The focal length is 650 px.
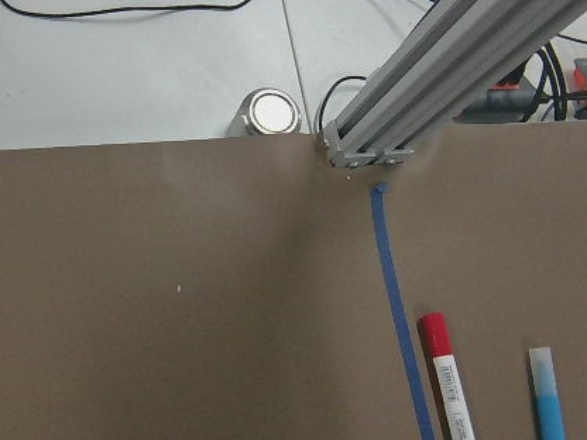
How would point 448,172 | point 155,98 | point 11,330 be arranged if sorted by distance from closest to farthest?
point 11,330
point 448,172
point 155,98

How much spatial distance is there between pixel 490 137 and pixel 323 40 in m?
0.21

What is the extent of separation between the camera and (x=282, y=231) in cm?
48.6

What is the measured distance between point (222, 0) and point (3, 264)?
36.8 centimetres

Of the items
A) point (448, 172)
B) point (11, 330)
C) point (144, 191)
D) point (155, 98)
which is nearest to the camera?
point (11, 330)

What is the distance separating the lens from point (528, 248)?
552 mm

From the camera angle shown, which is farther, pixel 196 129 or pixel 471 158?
pixel 196 129

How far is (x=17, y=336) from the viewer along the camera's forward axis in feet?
1.33

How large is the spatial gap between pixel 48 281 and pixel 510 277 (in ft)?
1.16

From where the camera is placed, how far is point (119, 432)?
1.346 feet

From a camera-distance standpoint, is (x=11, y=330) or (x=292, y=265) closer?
(x=11, y=330)

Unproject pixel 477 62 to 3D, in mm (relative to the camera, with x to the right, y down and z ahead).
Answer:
(105, -90, 381)

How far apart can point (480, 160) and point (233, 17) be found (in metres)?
0.28

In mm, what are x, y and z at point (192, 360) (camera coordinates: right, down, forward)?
(-67, 94, 438)

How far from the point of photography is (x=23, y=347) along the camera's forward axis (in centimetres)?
40.6

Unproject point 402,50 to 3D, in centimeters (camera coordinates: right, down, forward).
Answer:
(6.6, -10.4, 40.1)

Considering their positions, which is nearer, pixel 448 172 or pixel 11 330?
pixel 11 330

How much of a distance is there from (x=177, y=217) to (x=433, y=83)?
0.643 feet

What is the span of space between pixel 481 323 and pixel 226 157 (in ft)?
0.77

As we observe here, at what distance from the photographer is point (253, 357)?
452 mm

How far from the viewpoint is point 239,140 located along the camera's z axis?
49.3cm

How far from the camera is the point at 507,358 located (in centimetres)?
51.5

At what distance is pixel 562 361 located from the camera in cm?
53.1
